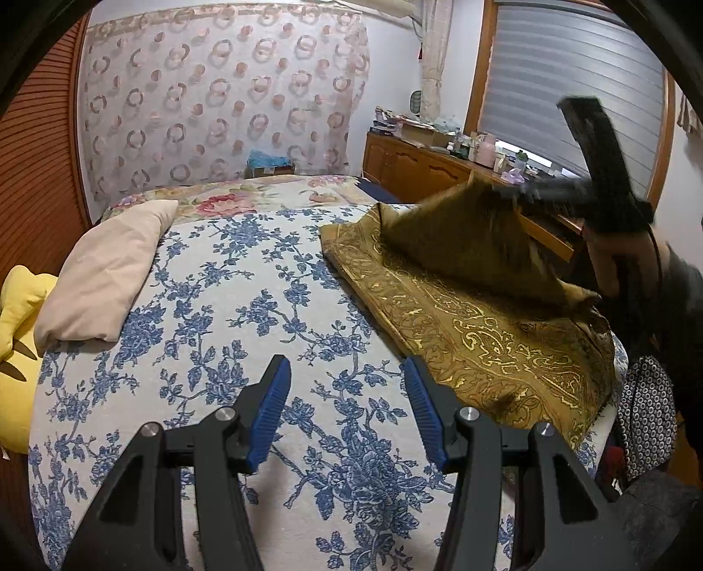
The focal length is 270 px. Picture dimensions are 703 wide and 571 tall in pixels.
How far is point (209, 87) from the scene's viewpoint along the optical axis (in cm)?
127.8

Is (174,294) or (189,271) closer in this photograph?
(174,294)

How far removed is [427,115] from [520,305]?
6.982ft

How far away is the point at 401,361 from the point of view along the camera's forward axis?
205 mm

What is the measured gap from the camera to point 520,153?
1.275 metres

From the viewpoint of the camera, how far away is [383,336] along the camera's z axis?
0.224 meters

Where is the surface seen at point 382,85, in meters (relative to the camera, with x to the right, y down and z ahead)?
(0.288, -1.778, 1.827)

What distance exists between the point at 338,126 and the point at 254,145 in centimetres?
68.1

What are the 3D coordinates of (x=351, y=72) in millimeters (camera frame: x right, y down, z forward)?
(24, -1731, 1619)

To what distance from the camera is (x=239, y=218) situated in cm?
35.6

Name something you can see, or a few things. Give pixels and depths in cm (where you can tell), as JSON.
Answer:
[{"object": "yellow plush toy", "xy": [18, 316]}, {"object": "mustard-gold patterned garment", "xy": [475, 316], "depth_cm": 24.1}, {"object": "wooden cabinet", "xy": [418, 167], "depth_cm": 169.8}, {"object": "blue-flowered bedspread", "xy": [246, 281], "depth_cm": 25.1}, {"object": "beige pillow", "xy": [110, 272]}]

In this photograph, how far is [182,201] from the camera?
104.0cm

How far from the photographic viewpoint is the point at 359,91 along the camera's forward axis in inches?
69.44

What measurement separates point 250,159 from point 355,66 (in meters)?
1.134

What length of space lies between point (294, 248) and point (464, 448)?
0.934 ft

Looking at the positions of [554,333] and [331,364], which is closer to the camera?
[331,364]

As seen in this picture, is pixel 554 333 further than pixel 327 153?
No

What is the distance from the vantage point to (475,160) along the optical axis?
1562 millimetres
